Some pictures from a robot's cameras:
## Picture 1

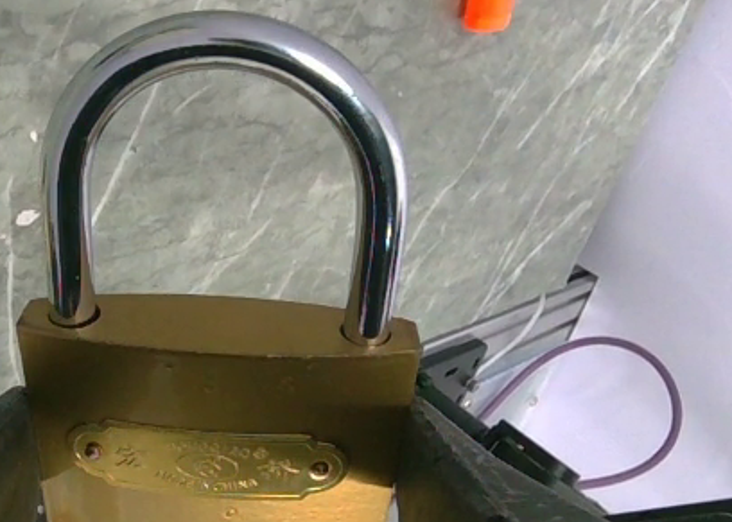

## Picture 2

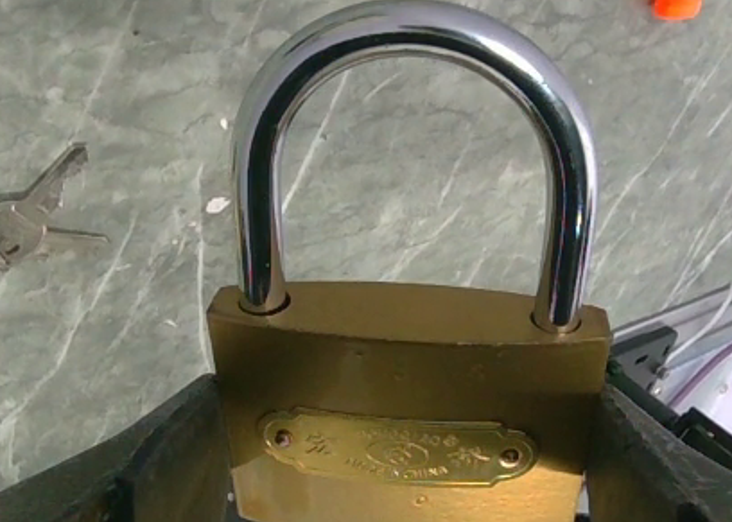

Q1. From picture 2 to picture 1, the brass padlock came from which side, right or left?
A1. Right.

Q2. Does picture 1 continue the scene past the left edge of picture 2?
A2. No.

